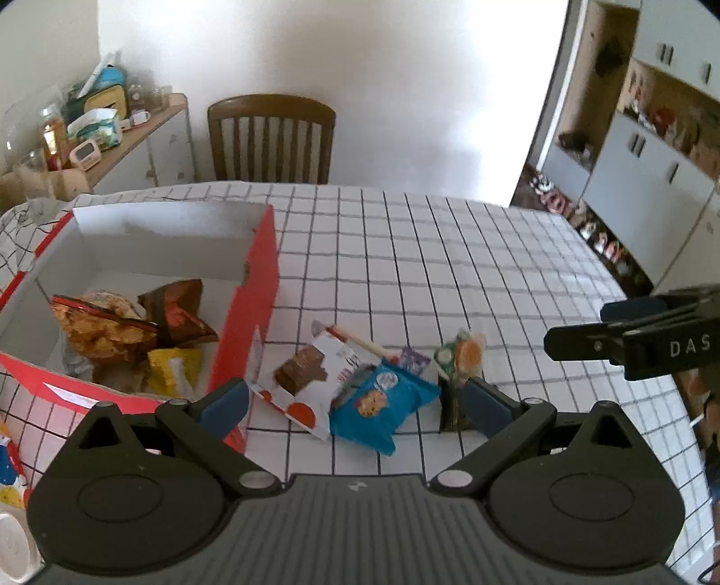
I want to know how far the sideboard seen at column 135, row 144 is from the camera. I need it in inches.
25.2 inches
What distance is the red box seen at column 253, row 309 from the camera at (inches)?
10.8 inches
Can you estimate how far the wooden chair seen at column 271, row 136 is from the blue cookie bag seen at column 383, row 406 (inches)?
40.5 inches
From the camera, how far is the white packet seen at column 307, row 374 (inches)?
10.8 inches
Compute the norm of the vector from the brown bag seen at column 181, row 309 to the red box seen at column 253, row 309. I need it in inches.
2.7 inches
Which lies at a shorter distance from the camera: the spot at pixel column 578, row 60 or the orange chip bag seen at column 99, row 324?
the orange chip bag seen at column 99, row 324
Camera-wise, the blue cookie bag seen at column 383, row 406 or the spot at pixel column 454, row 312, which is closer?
the blue cookie bag seen at column 383, row 406
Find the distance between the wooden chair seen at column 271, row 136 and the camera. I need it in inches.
39.7 inches
